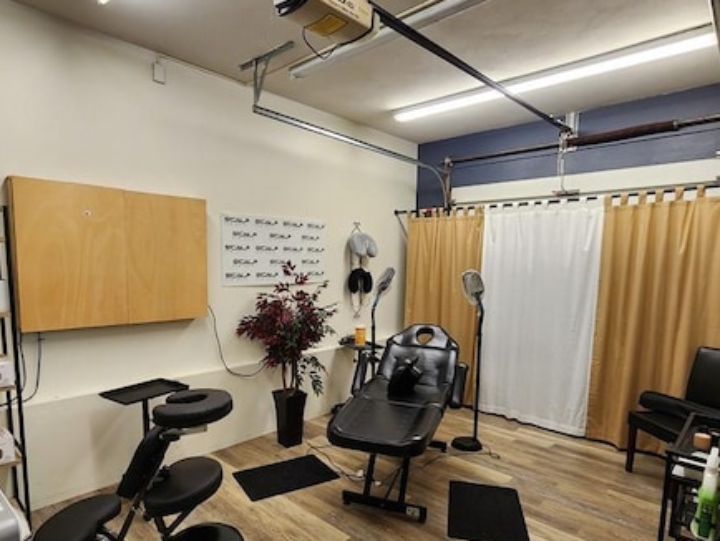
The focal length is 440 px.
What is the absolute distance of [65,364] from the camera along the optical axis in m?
2.65

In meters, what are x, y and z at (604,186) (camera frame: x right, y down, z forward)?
(2.21, -0.72, 4.25)

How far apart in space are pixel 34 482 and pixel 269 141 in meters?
3.03

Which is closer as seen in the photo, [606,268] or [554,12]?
[554,12]

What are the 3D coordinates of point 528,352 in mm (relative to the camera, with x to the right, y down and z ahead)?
(1614, 817, 4291)

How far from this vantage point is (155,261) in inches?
119

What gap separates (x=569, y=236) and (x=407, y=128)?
1993mm

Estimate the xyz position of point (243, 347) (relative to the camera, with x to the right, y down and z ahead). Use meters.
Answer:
(-1.00, 0.67, 3.65)

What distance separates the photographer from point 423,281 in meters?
5.09

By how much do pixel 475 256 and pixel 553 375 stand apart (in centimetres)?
140

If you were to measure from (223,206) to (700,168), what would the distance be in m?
3.84

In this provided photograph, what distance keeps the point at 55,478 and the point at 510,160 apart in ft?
15.6

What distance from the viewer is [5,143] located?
2489 millimetres

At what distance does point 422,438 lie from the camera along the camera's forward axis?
100 inches

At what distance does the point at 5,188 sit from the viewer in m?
2.46

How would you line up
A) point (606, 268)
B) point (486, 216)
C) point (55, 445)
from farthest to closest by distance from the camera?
point (486, 216), point (606, 268), point (55, 445)

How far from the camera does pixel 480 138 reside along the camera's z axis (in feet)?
16.4

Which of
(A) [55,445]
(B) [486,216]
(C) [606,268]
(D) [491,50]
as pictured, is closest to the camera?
(A) [55,445]

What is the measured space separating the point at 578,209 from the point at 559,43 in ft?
5.00

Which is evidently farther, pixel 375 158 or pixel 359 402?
pixel 375 158

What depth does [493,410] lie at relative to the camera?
449 cm

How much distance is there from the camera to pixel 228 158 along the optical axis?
11.8ft

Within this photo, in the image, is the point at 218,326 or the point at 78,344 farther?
the point at 218,326
